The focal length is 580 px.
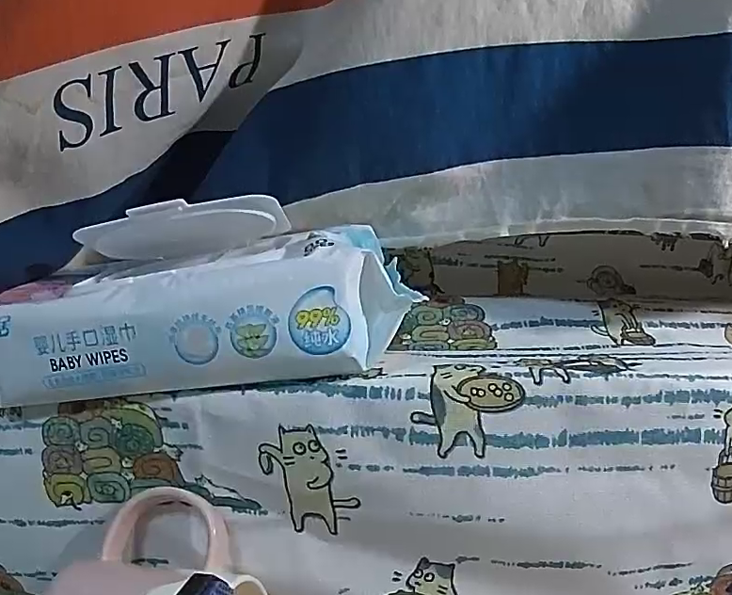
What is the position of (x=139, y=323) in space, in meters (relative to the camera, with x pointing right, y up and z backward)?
(-0.092, -0.007, -0.222)

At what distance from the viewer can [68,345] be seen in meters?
0.224

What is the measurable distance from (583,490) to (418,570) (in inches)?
3.25

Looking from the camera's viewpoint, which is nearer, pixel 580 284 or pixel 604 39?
pixel 604 39

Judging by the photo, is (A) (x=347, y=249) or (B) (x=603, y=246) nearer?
(A) (x=347, y=249)

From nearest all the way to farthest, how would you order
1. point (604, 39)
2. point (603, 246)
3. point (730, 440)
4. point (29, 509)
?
1. point (730, 440)
2. point (29, 509)
3. point (604, 39)
4. point (603, 246)

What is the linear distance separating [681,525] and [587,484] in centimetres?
5.5

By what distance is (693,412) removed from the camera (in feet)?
0.716

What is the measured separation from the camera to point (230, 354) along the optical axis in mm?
226

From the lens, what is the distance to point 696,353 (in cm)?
26.6

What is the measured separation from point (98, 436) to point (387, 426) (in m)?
0.134

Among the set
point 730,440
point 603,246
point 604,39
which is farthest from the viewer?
point 603,246

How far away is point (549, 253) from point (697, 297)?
0.377 feet

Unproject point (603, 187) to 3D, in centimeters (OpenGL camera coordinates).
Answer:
(11.9, 6.1, -27.9)

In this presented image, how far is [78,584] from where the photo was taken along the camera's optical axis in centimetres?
19.5

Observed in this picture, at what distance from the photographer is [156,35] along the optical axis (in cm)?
25.5

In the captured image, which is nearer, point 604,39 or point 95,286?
point 95,286

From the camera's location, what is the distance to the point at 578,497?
0.733ft

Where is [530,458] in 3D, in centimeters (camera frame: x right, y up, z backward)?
(6.7, -6.6, -22.5)

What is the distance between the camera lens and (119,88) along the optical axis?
0.257m

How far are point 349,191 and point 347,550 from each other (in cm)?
18.0

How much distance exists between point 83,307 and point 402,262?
0.212 meters

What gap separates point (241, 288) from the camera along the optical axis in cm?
22.5
